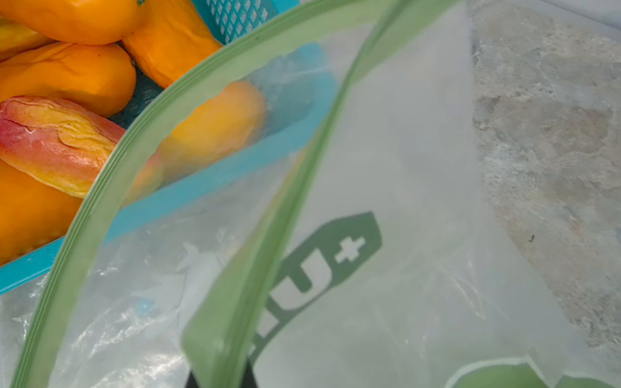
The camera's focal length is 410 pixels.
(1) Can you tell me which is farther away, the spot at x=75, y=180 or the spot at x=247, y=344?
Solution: The spot at x=75, y=180.
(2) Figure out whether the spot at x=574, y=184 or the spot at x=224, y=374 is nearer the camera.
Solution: The spot at x=224, y=374.
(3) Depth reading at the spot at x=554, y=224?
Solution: 38.5 centimeters.
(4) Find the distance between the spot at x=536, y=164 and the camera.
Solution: 39.3 centimeters.
